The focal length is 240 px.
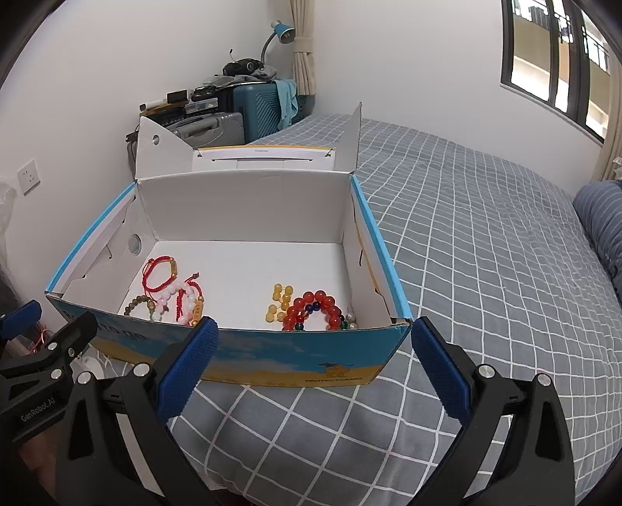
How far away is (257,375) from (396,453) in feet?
0.482

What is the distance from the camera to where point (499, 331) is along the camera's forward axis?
0.812 ft

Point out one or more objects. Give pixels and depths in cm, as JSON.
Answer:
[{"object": "bed", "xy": [486, 240], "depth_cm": 43.3}, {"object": "open box", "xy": [240, 209], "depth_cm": 33.3}]

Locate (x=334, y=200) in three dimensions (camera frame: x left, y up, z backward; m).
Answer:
(-0.023, 0.075, -0.330)

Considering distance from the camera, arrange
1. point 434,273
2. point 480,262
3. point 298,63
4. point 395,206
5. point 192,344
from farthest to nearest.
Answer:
point 298,63, point 395,206, point 480,262, point 434,273, point 192,344

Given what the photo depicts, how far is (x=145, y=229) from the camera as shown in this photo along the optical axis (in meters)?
0.323

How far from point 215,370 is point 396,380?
0.177 metres

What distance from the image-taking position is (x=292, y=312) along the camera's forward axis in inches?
10.42

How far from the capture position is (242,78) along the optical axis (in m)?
0.834

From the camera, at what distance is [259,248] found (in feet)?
1.180

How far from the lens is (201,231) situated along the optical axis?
1.155 feet

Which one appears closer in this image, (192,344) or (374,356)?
(192,344)

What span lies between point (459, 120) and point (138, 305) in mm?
1331

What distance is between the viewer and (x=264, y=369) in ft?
0.566

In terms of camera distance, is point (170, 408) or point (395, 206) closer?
point (170, 408)

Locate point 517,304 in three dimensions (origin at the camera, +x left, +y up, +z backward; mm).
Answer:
(-327, -82, -285)

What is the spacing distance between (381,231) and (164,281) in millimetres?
365

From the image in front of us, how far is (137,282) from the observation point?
28.5 centimetres
